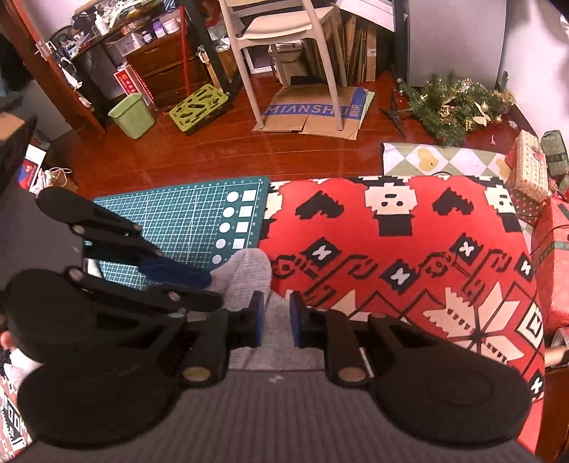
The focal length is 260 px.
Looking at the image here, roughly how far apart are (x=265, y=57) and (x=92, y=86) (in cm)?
140.1

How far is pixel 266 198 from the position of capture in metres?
0.27

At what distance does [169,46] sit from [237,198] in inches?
57.57

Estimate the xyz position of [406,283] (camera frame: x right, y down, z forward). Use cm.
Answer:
(10.2, 3.9, 19.0)

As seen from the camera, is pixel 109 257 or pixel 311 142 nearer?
pixel 109 257

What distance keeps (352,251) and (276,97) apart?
4.088 ft

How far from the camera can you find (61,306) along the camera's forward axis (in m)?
0.10

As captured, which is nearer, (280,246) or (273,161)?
(280,246)

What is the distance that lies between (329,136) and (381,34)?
0.65 metres

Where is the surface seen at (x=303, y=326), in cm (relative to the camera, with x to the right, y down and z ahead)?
(0.9, 3.3, 9.1)

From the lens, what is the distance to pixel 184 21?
3.276 ft

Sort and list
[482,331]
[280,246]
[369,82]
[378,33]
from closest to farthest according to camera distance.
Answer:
[482,331] → [280,246] → [378,33] → [369,82]

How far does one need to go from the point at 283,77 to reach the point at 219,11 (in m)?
0.57

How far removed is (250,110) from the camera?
1251 millimetres

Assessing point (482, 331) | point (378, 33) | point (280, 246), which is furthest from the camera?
point (378, 33)

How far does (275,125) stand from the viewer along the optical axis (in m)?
1.12

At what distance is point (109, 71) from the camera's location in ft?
5.38

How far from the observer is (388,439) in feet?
0.11

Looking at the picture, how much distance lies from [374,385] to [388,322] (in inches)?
1.29

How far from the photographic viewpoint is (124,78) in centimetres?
147.3

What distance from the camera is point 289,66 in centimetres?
121.0

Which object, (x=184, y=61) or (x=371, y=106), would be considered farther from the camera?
(x=184, y=61)

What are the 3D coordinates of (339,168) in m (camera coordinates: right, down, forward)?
(0.223, -0.238, 0.925)
